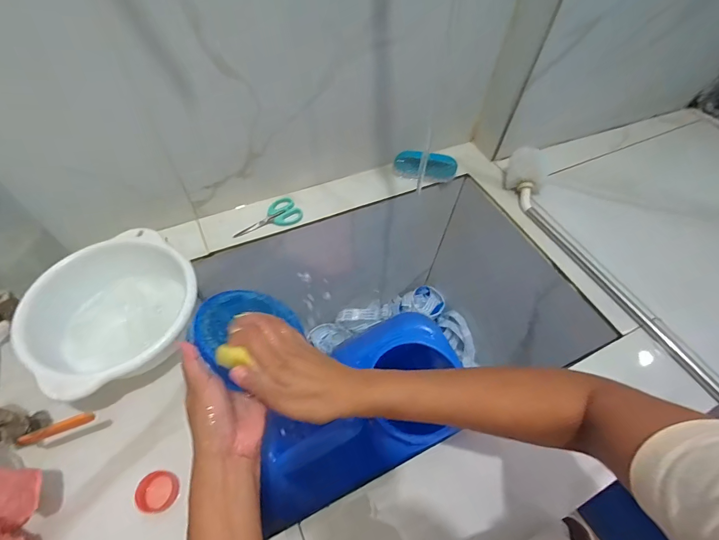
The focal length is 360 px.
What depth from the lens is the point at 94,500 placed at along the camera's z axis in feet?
1.342

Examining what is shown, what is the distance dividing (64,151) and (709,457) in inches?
29.28

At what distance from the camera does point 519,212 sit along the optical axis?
673 millimetres

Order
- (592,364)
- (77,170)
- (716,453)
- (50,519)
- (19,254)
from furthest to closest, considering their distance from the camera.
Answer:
(592,364), (77,170), (19,254), (50,519), (716,453)

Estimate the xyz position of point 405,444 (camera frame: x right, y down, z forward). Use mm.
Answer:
(54, 204, 418)

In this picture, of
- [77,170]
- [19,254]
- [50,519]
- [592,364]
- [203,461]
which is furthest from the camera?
[592,364]

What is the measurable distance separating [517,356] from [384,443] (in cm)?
47.4

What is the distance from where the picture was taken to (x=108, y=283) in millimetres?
484

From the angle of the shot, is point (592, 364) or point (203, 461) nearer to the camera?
point (203, 461)

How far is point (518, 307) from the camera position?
727 millimetres

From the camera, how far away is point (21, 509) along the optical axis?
33.5cm

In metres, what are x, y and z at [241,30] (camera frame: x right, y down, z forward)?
(-0.149, -0.302, 0.450)

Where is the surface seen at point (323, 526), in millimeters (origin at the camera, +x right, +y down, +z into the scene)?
(-40, 287, 400)

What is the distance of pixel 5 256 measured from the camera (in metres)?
0.438

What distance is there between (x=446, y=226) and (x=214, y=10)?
61.2 centimetres

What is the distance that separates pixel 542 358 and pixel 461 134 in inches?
19.35

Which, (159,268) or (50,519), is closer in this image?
(50,519)

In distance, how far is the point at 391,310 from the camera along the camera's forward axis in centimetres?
98.1

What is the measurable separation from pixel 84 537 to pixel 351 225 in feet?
1.880

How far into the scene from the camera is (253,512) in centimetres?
29.8

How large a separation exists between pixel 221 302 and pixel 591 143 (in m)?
0.949

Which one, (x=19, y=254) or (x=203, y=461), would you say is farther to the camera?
(x=19, y=254)

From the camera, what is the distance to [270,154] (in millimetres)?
596
